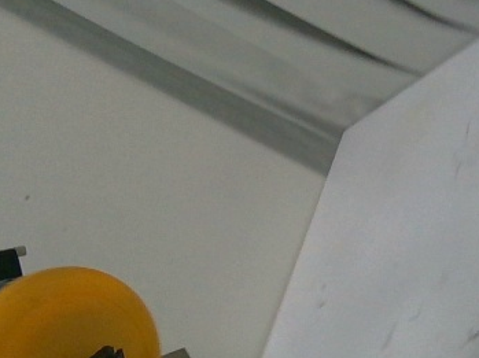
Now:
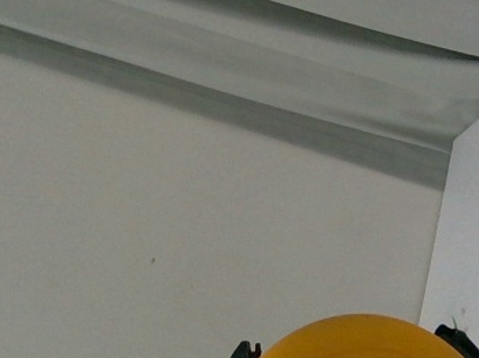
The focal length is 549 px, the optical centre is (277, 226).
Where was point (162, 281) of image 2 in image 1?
[37, 219]
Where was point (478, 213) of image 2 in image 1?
[352, 199]
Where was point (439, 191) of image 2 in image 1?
[323, 176]
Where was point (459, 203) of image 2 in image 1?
[337, 189]
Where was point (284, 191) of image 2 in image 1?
[176, 150]
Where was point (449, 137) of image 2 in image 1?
[340, 128]
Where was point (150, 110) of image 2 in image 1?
[50, 43]
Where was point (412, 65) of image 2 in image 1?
[314, 50]
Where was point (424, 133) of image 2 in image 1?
[318, 120]
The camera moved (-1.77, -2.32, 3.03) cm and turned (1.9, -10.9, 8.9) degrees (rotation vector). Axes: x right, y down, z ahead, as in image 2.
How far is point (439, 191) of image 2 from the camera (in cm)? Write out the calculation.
Match in image 1: (323, 176)
Lens distortion: small
Without the rotation = (323, 176) rotated by (-1.9, 10.9, -8.9) degrees = (423, 178)
Disparity in x = 423 - 439 = -16 px
Pixels from centre = 423 - 277 = 146 px
Depth = (focal length · move right - pixels from centre · move ahead) / disparity = (549 · (-1.77) - 146 · 3.03) / (-16) = (-971.73 - 442.38) / (-16) = -1414.11 / (-16) = 88.4 cm
